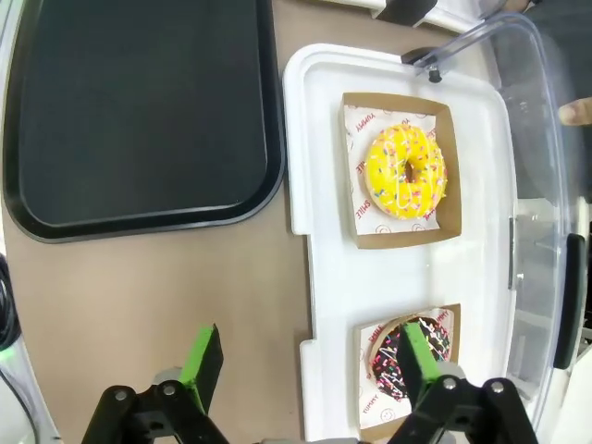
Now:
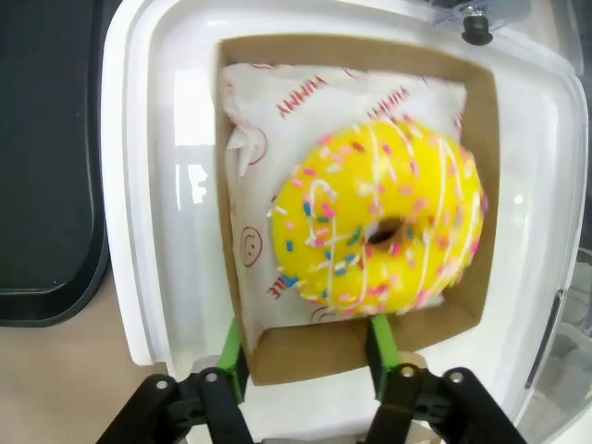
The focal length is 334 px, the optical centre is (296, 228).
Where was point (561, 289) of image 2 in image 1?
[512, 217]
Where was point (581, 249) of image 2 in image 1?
[518, 189]
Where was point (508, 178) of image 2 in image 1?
[463, 151]
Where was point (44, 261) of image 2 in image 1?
[231, 188]
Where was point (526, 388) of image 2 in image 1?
[509, 289]
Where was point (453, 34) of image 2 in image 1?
[425, 79]
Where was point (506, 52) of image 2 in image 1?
[452, 85]
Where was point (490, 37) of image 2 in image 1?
[441, 78]
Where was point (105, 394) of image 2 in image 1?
[255, 281]
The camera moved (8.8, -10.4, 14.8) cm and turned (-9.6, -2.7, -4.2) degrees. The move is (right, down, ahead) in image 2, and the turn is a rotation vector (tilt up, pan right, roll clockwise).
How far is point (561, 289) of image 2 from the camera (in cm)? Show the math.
Match in image 1: (512, 217)
Lens distortion: too large to triangulate
Depth ≈ 20.2 cm
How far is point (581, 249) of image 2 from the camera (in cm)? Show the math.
Match in image 1: (518, 189)
Lens distortion: too large to triangulate
Depth ≈ 19.0 cm
